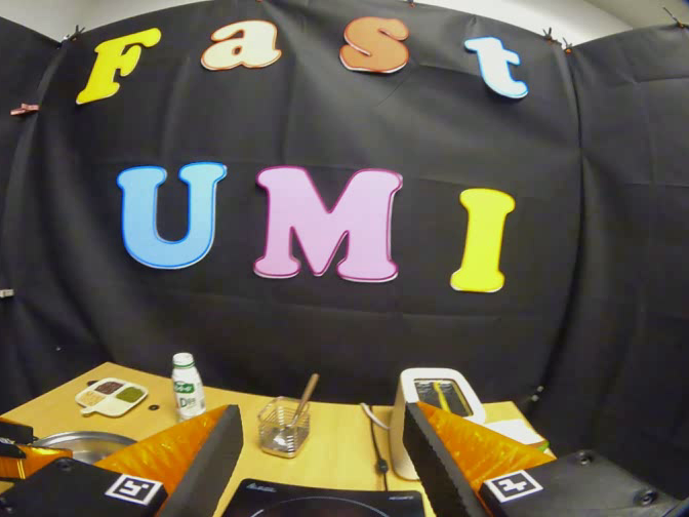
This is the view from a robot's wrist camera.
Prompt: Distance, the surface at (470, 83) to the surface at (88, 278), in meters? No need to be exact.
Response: 1.36 m

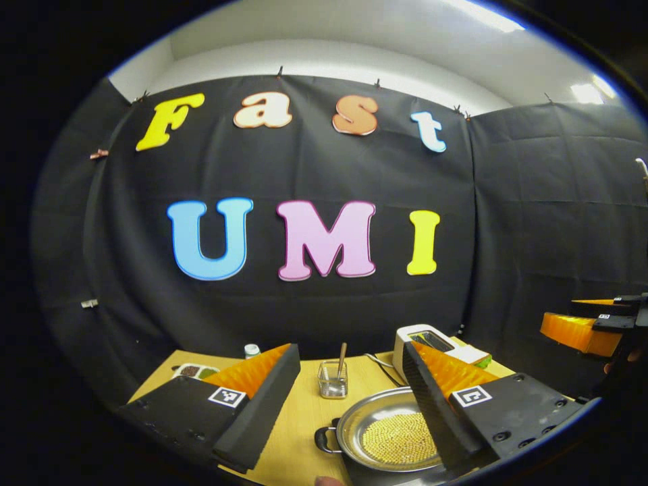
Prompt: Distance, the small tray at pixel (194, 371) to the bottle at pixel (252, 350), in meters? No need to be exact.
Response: 0.31 m

